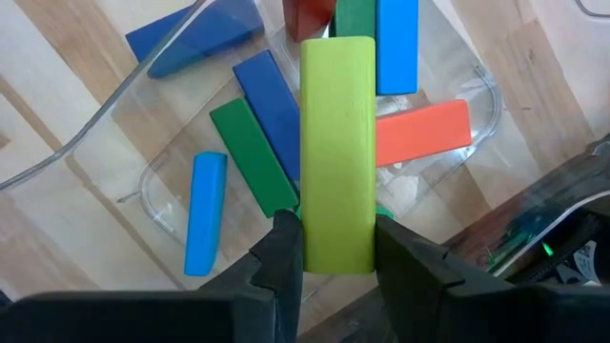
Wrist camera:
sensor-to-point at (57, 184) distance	20.4 centimetres
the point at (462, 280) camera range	6.2 centimetres
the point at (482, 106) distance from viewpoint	21.0 centimetres
